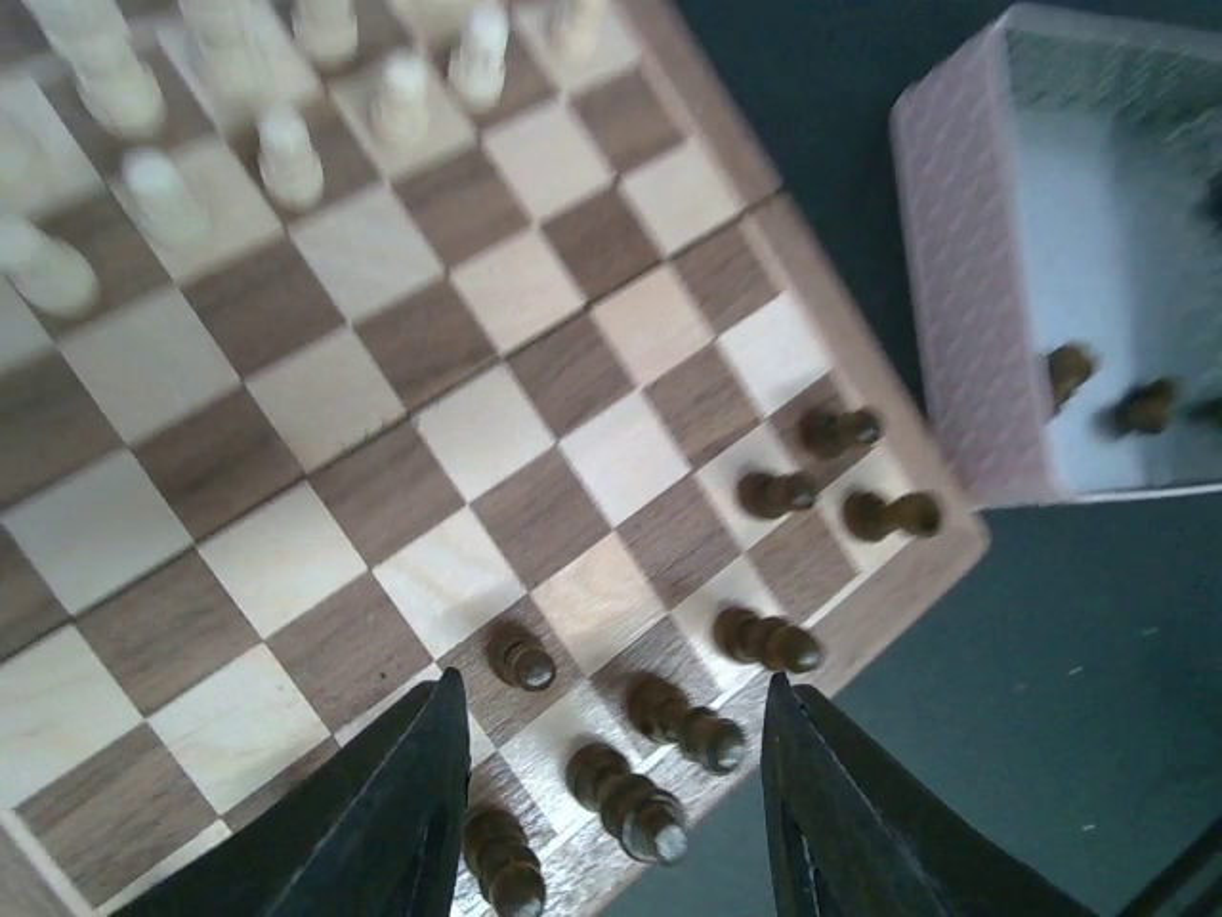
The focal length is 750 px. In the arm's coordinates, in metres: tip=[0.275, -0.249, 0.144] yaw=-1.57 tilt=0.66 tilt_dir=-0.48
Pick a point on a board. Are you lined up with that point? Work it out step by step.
Board: at (422, 411)
Spot straight below the gripper: (480, 637)
Error right in the image ≈ -0.017 m
Error up in the image ≈ 0.060 m
Image right, in the arm's axes = (cos(yaw), sin(yaw)) = (cos(-1.57), sin(-1.57)) = (0.001, -1.000)
Image up, in the arm's axes = (-sin(yaw), cos(yaw)) = (1.000, 0.001)
Move = error right × image right + error up × image up = -0.017 × (0.001, -1.000) + 0.060 × (1.000, 0.001) = (0.060, 0.017) m
New position = tip + move = (0.275, -0.249) + (0.060, 0.017) = (0.335, -0.232) m
Length of the move = √(0.060² + 0.017²) = 0.062 m
Lined up (within 0.02 m)? 0.062 ≥ 0.02, so no
